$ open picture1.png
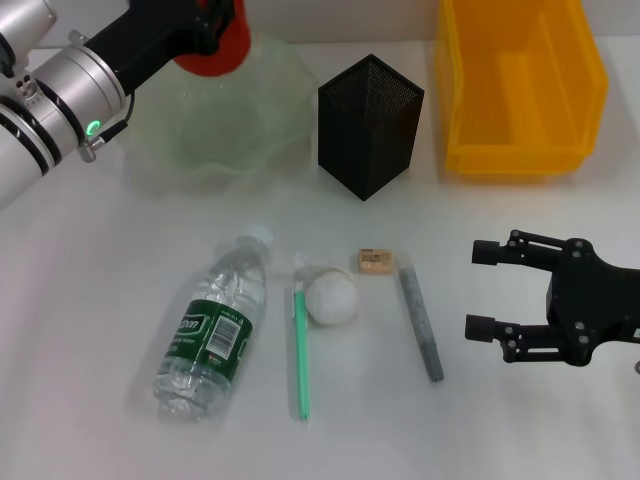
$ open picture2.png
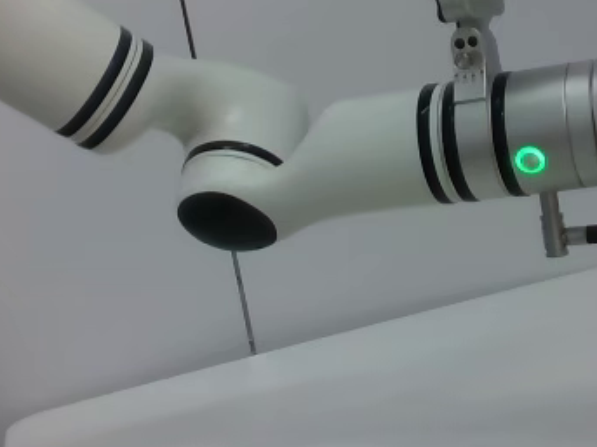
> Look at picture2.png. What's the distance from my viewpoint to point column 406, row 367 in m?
0.784 m
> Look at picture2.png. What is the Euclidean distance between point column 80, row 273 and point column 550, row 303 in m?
0.384 m
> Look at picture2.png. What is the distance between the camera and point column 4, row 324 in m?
0.847 m
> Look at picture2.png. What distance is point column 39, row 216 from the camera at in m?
0.841 m
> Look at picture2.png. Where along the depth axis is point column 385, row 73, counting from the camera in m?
0.872 m
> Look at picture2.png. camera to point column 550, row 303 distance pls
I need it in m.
0.873 m
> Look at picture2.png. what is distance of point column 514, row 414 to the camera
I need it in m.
0.659 m
